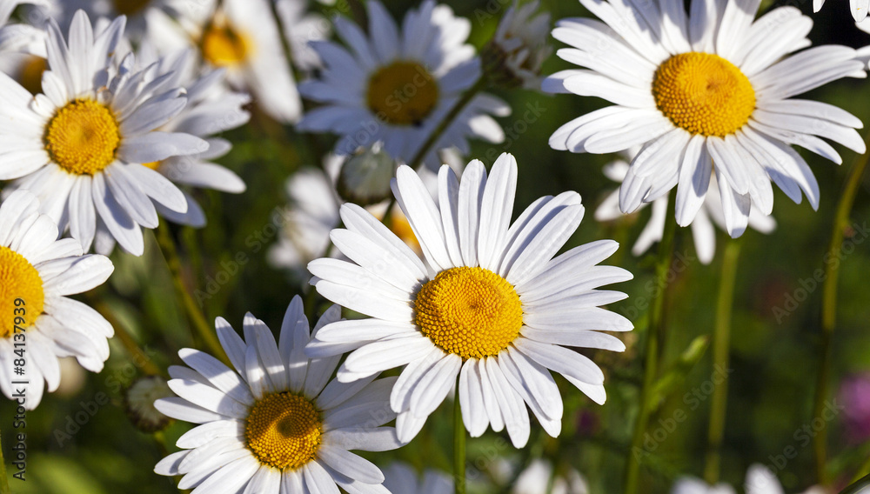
(1) Could you check if the yellow pollen disc at (x=469, y=312) is closer to the camera than 40 cm? Answer yes or no.
Solution: yes
(2) What distance is there between the yellow pollen disc at (x=469, y=312) and the green stem at (x=721, y=359)? Answer in centimeters.
Solution: around 8.5 cm
(3) What's the distance from my viewpoint to the camomile flower at (x=471, y=302)? Answer in centimeters.
Solution: around 15.8 cm
(4) Please estimate how far the camomile flower at (x=471, y=302) lies from the point at (x=782, y=147). Answer in centimeters.
Solution: around 5.8 cm
(5) The point at (x=351, y=411): more than 10 cm from the lens or not? Answer yes or no.
Solution: yes
